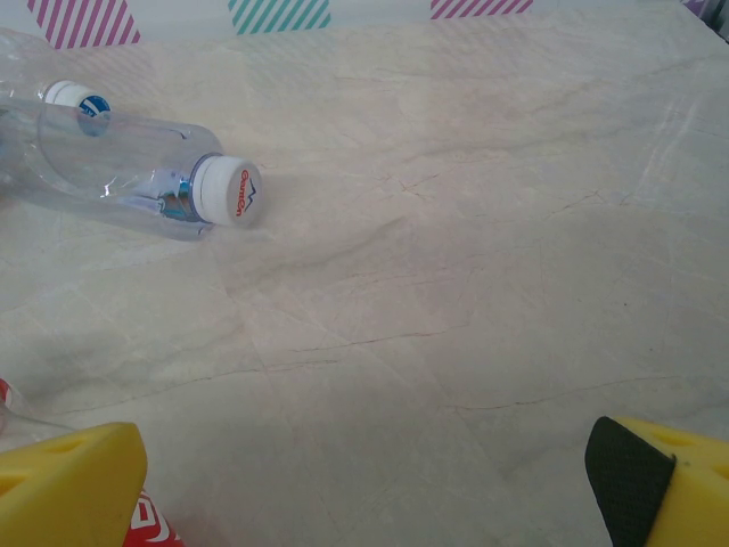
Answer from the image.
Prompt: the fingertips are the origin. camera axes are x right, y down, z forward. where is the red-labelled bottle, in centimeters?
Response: -6.3, 3.8, 3.8

